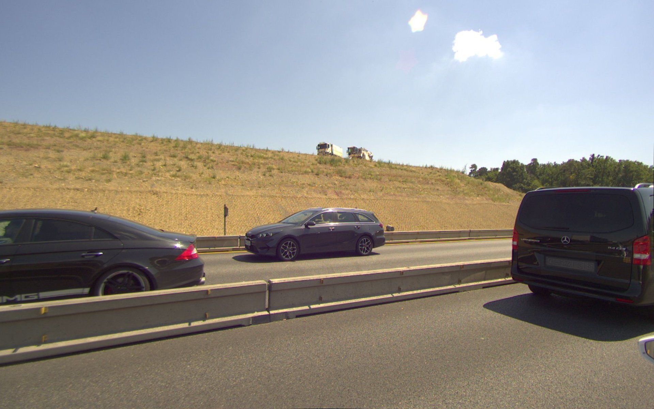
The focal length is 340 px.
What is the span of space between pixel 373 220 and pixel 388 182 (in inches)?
2067

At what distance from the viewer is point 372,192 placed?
50612 mm

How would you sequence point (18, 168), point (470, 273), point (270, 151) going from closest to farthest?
point (470, 273) → point (18, 168) → point (270, 151)

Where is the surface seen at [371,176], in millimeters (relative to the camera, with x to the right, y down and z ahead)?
(7766, -5425, 61725)

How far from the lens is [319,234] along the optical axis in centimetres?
976

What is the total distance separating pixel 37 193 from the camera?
28961 mm

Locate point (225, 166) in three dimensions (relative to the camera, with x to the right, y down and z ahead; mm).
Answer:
(-14944, -5621, 48228)

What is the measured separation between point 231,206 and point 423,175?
4792cm

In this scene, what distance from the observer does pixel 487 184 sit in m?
78.6

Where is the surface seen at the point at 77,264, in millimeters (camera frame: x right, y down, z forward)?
(-3155, 699, 4198)

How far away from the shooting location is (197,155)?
48.0m

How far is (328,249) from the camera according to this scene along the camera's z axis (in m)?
10.3

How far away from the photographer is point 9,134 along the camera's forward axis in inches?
1529

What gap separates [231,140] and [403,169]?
118 ft

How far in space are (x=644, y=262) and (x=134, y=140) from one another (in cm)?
5305

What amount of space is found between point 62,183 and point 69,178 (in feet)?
3.83

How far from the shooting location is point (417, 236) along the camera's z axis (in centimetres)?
1554

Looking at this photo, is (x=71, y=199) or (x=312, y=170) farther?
(x=312, y=170)

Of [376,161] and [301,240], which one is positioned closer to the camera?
[301,240]

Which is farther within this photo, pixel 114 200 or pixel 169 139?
pixel 169 139

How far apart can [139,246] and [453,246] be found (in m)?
11.0

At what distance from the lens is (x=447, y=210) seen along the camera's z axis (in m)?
53.3

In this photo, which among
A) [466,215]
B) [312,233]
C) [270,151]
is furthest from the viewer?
[270,151]
